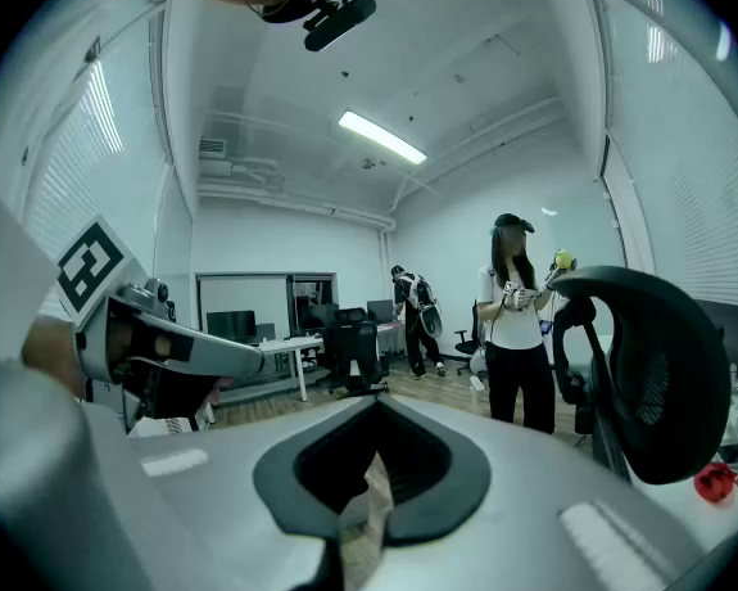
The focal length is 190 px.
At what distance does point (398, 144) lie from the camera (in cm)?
190.9

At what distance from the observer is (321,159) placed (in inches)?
108.15

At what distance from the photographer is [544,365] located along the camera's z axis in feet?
2.819

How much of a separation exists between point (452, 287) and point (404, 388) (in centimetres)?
187.2

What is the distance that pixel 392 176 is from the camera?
3.318m

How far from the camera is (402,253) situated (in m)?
4.072

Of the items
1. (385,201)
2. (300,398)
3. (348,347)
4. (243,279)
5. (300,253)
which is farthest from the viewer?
(385,201)

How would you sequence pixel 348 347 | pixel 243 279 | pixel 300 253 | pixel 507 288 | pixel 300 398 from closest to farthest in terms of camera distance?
pixel 507 288
pixel 348 347
pixel 300 398
pixel 243 279
pixel 300 253

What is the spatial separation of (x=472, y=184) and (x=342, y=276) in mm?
2778

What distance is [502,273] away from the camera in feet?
3.311

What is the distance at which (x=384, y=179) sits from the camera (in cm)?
337.2

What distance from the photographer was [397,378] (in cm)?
278.7

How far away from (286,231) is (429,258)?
2.561 meters

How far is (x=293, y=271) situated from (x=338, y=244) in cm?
99.0

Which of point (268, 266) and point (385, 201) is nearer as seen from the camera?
point (268, 266)

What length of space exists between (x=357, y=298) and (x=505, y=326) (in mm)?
2855

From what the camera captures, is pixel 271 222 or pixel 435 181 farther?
pixel 435 181

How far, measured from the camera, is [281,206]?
8.932 ft

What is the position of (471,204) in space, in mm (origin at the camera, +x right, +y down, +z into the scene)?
(1680, -1506, 2815)

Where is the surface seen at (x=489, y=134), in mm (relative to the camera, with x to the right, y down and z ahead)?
(1800, -2467, 2163)

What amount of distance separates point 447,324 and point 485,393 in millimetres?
1547

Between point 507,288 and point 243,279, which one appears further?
point 243,279

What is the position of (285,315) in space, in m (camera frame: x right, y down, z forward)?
(-1.345, 0.316, 2.996)
